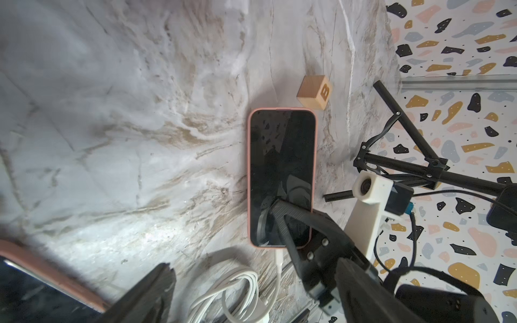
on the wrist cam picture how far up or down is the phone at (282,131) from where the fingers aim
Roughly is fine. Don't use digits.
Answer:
Thirty-three millimetres up.
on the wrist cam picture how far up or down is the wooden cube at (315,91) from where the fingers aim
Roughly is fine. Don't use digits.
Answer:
Sixty-six millimetres up.
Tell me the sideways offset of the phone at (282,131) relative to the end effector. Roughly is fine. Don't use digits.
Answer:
Twenty-nine millimetres to the right.
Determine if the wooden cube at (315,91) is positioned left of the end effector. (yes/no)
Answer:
No.
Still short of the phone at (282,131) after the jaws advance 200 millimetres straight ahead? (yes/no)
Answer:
No.
